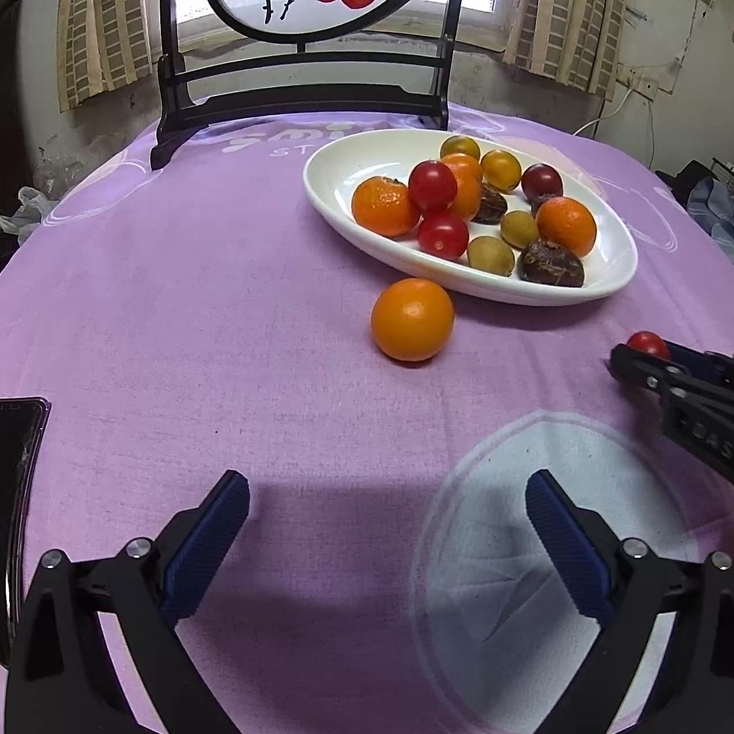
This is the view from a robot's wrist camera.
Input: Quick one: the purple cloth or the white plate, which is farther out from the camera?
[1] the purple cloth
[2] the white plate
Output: 2
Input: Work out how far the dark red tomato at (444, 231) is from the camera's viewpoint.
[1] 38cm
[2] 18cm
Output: 2
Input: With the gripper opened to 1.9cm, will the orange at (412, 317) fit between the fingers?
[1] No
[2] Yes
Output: 1
